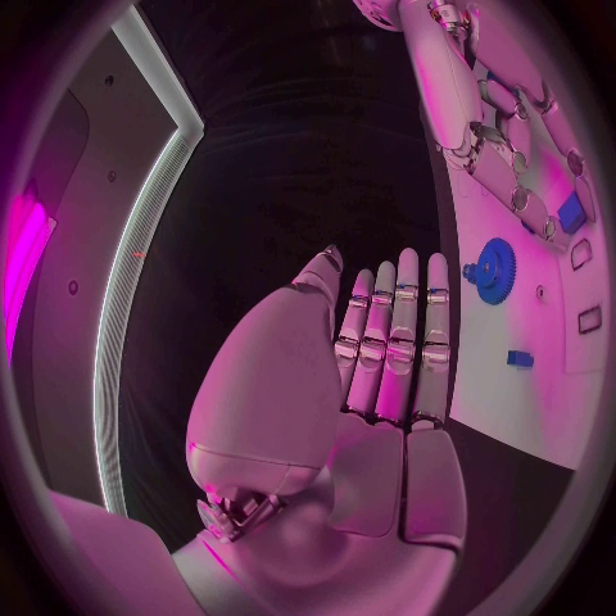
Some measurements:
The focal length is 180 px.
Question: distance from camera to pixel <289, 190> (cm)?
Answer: Around 74.6 cm

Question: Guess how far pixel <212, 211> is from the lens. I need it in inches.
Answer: Around 32.4 in

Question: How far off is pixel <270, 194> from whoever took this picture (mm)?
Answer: Around 763 mm

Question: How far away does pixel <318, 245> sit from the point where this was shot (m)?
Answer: Around 0.670 m

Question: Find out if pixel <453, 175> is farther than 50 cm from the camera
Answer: No

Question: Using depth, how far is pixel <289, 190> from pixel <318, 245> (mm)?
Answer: Around 288 mm

